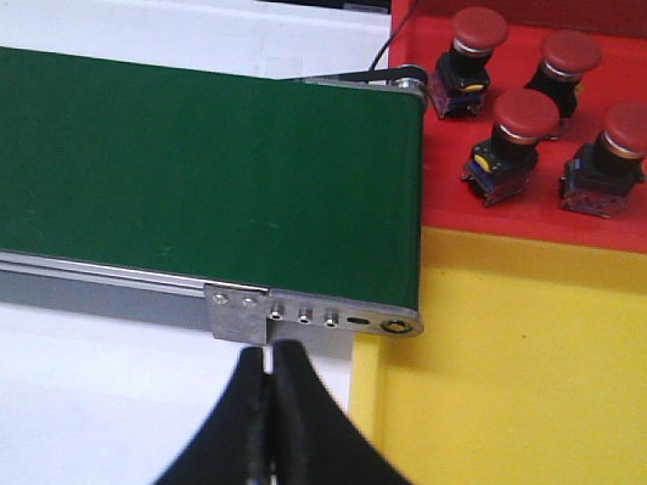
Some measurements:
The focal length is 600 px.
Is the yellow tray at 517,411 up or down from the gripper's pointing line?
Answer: down
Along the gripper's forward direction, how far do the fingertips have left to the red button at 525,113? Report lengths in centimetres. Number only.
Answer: 26.7
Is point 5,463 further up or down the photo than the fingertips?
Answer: Down
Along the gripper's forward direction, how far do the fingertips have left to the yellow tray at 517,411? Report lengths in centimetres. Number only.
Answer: 18.7
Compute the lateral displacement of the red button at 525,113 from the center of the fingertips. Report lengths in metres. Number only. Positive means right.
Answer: +0.151
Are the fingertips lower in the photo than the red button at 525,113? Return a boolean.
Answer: True
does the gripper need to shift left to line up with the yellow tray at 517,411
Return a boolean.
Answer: False
